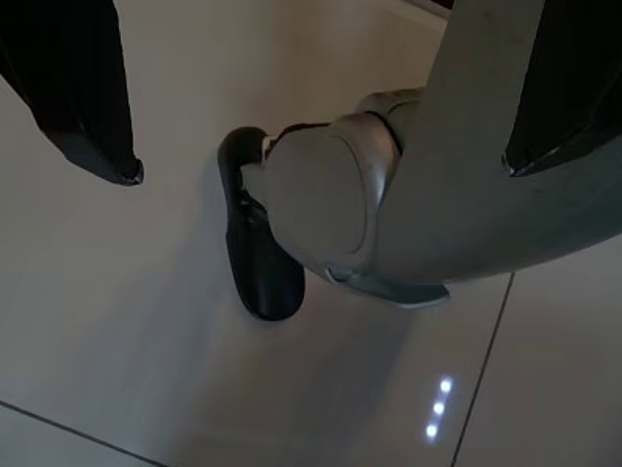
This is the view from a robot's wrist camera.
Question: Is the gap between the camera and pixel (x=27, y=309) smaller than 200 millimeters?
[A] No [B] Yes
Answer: [A]

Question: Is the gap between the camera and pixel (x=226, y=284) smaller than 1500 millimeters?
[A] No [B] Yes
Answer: [B]

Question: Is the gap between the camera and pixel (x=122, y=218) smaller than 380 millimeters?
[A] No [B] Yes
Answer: [A]

